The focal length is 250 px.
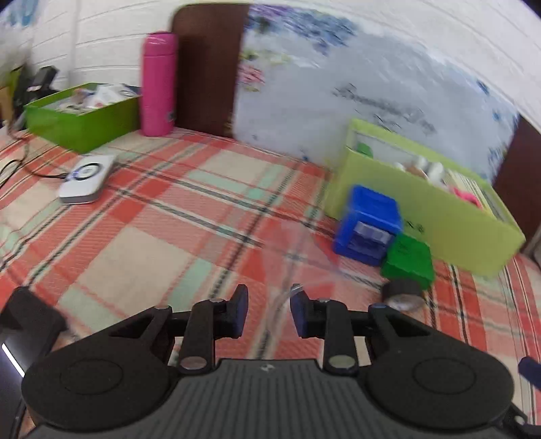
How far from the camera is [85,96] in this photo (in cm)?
39.1

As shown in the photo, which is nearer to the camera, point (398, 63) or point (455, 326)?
point (455, 326)

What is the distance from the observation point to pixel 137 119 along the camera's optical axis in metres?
0.406

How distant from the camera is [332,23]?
0.895ft

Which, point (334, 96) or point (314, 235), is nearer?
point (314, 235)

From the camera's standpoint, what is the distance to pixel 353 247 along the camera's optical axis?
23.6cm

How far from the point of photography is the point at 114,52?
0.401 meters

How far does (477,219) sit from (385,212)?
0.132 meters

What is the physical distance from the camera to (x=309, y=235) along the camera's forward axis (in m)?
0.262

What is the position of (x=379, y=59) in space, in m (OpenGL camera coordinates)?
(0.167, 0.252, -0.284)

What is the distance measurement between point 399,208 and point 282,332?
0.183 m

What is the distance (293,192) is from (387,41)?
0.279 m

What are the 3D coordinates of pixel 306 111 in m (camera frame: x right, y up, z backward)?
(0.064, 0.189, -0.370)

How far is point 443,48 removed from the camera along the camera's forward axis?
0.806ft

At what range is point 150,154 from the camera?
33.9cm

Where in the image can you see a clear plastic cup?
(298,260)

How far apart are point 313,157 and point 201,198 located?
226mm

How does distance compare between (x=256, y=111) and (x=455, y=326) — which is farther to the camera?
(x=256, y=111)
